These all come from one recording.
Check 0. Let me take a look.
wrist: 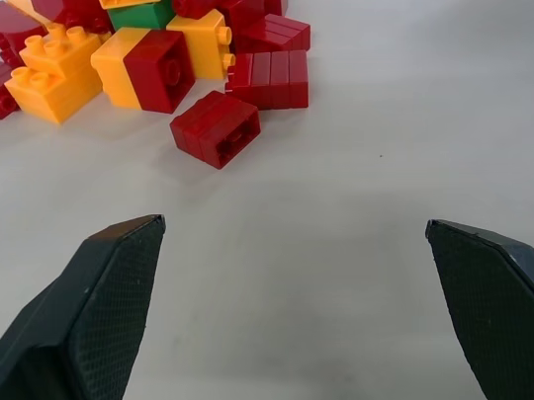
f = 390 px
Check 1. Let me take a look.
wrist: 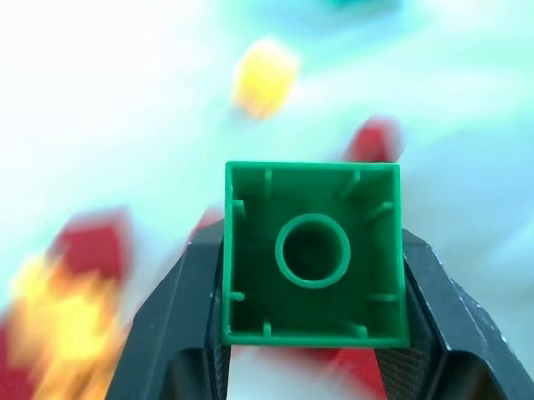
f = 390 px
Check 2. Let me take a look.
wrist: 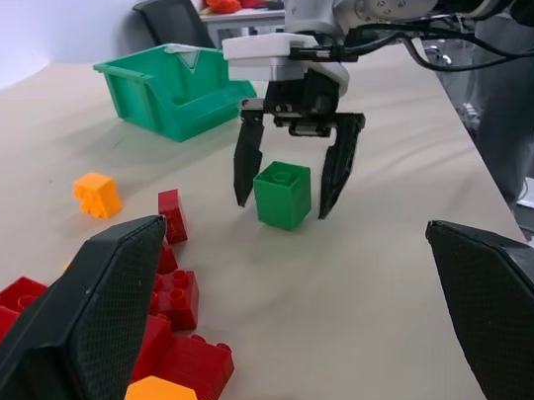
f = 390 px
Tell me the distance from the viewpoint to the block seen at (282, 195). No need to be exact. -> about 29 cm
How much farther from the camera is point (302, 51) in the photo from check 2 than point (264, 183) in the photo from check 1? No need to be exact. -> 17 cm
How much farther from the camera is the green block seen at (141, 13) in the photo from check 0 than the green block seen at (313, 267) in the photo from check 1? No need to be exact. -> 12 cm
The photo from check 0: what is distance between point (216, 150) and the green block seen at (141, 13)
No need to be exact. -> about 9 cm
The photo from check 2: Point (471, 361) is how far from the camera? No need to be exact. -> about 8 cm
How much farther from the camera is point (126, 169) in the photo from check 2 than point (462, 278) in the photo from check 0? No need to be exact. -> 34 cm
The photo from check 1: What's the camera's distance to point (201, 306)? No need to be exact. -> about 6 cm
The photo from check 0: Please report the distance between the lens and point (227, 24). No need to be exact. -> about 22 cm
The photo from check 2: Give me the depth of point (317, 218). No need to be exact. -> about 30 cm
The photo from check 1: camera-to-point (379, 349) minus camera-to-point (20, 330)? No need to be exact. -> about -7 cm
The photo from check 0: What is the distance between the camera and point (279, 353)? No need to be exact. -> about 12 cm
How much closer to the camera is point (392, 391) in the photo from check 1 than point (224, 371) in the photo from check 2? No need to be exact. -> 12 cm
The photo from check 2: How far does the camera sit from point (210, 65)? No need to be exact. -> about 57 cm
